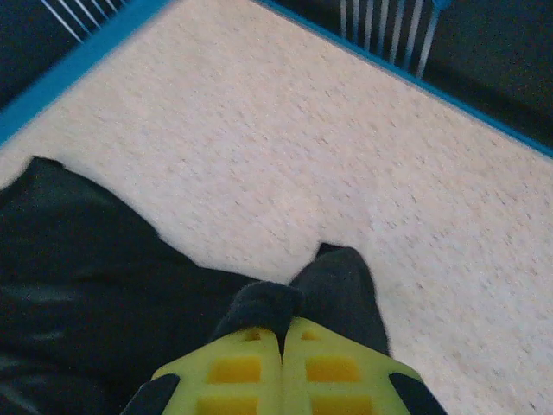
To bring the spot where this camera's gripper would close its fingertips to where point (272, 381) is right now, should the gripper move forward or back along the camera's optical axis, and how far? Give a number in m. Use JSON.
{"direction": "back", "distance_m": 0.032}

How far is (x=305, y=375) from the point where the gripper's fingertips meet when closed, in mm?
31

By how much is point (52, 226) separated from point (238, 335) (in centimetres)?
39.7

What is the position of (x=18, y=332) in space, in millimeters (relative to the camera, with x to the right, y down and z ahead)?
(-259, 121, 334)

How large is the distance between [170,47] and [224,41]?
7.9 cm

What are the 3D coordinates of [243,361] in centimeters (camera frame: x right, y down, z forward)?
(-0.7, 3.2, 7.1)

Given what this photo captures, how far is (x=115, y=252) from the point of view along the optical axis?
0.361 m

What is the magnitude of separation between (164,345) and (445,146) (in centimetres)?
32.9

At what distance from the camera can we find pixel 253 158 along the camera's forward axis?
0.372 m

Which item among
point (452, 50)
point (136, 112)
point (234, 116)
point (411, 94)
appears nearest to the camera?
point (452, 50)

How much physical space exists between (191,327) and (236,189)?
144 mm

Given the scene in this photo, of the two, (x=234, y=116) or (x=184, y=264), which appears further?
(x=234, y=116)

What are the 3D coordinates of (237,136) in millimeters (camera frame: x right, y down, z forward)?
(-46, -85, 387)

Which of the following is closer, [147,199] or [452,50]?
[452,50]

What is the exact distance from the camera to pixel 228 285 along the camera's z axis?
32.2cm

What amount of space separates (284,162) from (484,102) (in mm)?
210

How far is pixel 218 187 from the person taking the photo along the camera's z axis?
1.206 feet

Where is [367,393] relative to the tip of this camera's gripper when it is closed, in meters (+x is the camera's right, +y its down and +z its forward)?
(0.014, -0.003, -0.035)

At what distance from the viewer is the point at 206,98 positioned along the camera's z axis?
16.42 inches

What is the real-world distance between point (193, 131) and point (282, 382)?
37.8 cm

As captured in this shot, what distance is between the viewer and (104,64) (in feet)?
1.578

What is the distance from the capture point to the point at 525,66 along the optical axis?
282 mm

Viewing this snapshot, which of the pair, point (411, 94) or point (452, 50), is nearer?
point (452, 50)

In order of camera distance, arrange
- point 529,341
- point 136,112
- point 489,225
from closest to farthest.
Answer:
1. point 529,341
2. point 489,225
3. point 136,112

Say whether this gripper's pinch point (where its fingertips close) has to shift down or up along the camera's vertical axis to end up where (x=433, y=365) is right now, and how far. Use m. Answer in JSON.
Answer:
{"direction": "down", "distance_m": 0.088}

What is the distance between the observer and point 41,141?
17.77 inches

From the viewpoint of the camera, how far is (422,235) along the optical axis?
30.5 centimetres
